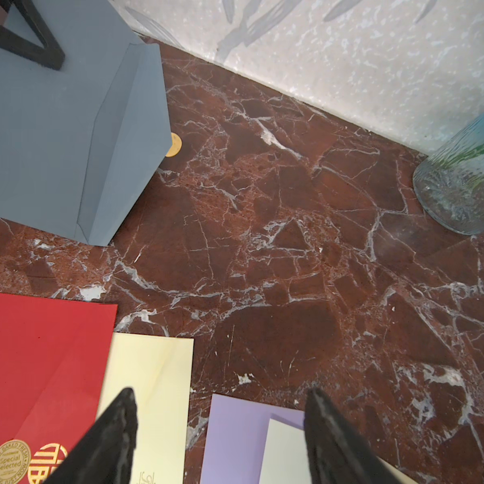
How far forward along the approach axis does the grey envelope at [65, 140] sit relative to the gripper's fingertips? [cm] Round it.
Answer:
Roughly 18 cm
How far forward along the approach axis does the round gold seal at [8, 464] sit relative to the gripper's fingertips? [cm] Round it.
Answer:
Roughly 4 cm
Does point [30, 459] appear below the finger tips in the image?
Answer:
Yes
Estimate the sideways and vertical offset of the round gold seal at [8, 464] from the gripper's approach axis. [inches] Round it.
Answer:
Left: 6 in and down: 5 in
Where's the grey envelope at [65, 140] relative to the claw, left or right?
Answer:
Left
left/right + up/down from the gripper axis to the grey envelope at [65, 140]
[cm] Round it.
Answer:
Left: 14 cm and up: 6 cm
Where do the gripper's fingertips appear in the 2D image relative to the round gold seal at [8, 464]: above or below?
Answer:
Above
